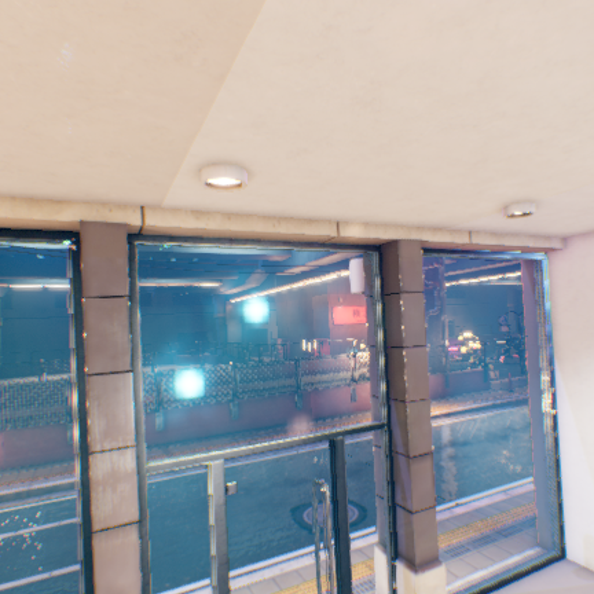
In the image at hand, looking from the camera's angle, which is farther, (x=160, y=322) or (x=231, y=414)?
(x=160, y=322)

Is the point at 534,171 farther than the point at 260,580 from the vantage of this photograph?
No

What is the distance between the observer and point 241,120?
7.16ft

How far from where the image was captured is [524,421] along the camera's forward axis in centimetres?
1407

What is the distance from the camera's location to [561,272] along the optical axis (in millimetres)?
5754

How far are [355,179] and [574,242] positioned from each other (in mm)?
4119

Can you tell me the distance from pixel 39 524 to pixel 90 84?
970 cm

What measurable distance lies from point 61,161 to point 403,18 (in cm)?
206

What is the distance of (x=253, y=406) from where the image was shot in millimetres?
14776

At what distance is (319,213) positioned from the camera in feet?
13.1

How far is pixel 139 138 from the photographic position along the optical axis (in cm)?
236

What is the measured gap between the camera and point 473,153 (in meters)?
2.66

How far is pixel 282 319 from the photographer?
47.6 m

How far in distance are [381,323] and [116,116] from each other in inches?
132

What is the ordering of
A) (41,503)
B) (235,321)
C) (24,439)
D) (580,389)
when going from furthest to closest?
(235,321) > (24,439) > (41,503) > (580,389)

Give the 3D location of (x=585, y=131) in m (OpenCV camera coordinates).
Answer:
(1.61, -0.92, 2.37)

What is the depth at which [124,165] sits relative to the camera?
273 centimetres

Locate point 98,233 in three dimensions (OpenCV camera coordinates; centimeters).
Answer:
(-146, -47, 344)

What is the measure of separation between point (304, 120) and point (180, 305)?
56486 millimetres

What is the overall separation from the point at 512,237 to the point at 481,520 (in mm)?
4756

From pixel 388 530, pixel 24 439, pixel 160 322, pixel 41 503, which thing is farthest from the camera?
pixel 160 322

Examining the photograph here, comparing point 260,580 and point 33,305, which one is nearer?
point 260,580

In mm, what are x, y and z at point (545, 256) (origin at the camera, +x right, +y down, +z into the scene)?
(3503, -561, 5951)
